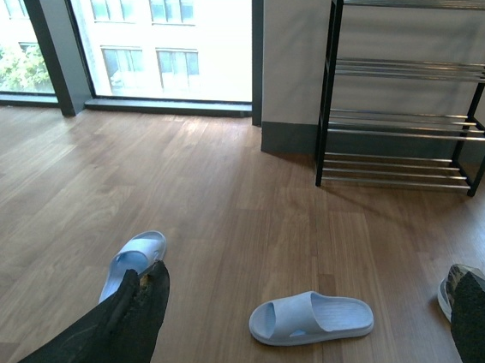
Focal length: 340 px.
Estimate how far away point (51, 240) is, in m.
0.849
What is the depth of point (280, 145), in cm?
130.2
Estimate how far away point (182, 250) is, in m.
0.818
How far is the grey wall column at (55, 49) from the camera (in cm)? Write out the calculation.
True span ≈ 17.0 cm
Edges: (42, 54), (78, 42)
Apparent span = √((78 - 42)² + (54 - 42)²) = 38 px
Depth = focal length · true span / apparent span = 340 · 17.0 / 38 = 152.1 cm
